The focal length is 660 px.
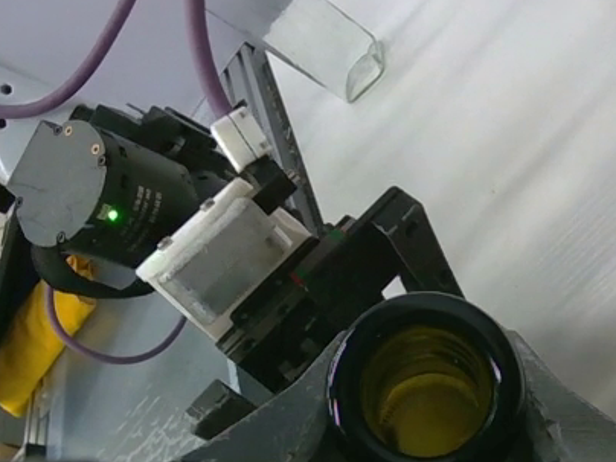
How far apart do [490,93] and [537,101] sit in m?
0.050

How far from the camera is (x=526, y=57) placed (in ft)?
1.481

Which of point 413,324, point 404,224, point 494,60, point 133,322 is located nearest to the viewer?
point 413,324

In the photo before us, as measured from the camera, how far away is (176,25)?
2.921ft

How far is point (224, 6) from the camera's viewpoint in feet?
1.928

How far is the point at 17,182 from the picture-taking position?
32.4 cm

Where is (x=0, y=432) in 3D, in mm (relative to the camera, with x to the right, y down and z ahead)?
(-464, 313, 1106)

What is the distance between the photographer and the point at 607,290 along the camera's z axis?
1.074 ft

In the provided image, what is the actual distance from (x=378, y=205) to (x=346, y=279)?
3.6 centimetres

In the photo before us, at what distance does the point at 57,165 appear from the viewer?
12.16 inches

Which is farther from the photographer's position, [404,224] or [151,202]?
[151,202]

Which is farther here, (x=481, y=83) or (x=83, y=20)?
(x=83, y=20)

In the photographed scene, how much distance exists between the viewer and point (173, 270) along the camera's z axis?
234mm

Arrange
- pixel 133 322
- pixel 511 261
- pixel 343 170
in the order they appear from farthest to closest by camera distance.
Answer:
pixel 133 322
pixel 343 170
pixel 511 261

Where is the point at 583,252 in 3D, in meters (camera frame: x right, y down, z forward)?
(0.154, 0.011, 0.350)

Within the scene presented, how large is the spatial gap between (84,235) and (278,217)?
0.291 feet

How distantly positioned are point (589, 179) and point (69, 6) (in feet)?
2.289

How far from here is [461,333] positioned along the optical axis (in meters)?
0.110

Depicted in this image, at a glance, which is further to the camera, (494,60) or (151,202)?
(494,60)

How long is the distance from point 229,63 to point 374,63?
366 millimetres

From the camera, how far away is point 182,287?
237 mm

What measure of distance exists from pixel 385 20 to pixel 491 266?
32.5 cm

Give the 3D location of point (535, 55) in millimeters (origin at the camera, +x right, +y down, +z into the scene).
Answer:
(158, -123, 444)
